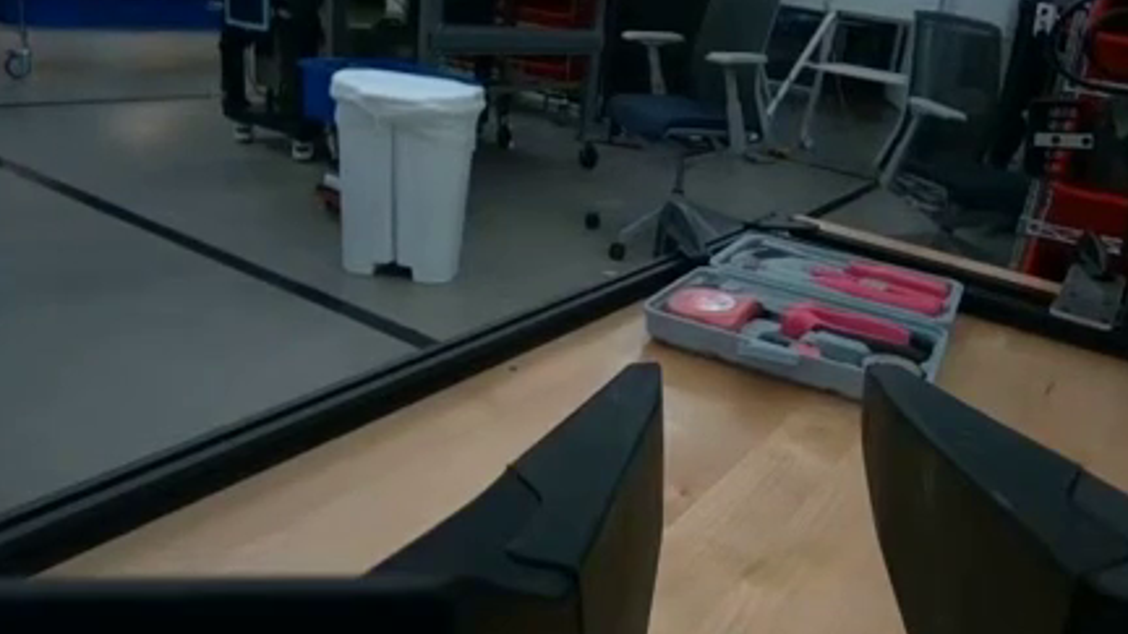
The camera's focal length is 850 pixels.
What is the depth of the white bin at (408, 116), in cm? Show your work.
True span ~ 37.3 cm
Edges: (343, 168), (465, 183)
Span in the image = sqrt((465 - 343)**2 + (183 - 168)**2) = 123 px
Depth = focal length * true span / span in the image = 850 * 37.3 / 123 = 257.8 cm
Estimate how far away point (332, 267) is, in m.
2.731
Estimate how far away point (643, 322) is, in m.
0.626
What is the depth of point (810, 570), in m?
0.383
